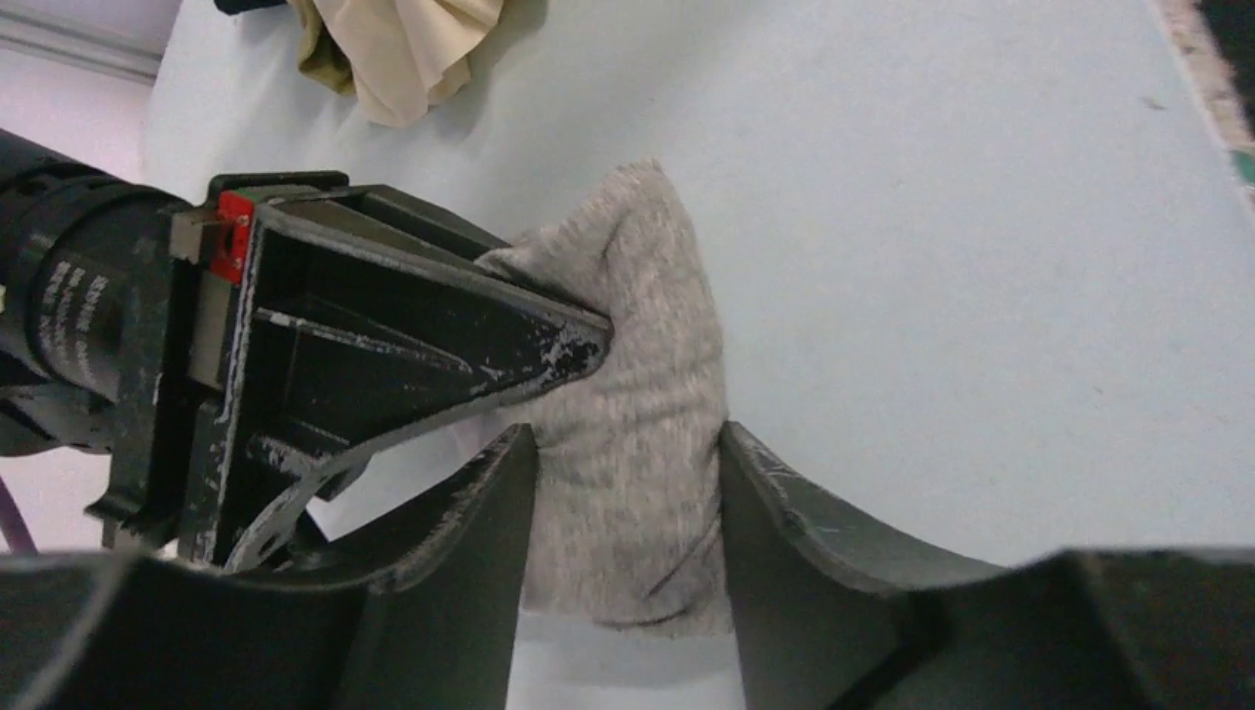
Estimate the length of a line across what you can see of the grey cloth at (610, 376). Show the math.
Physical span ≈ 10.1 cm
Edge pixels: (588, 198), (642, 629)
Apparent span = √((642 - 588)² + (629 - 198)²) = 434 px
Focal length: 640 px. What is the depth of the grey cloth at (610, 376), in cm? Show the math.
Depth = focal length × physical span / apparent span = 640 × 10.1 / 434 = 14.9 cm
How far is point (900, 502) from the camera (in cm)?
12.6
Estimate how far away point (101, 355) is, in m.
0.158
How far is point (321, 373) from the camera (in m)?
0.152
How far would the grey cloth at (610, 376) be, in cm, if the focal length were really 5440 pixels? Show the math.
Depth = focal length × physical span / apparent span = 5440 × 10.1 / 434 = 126.6 cm
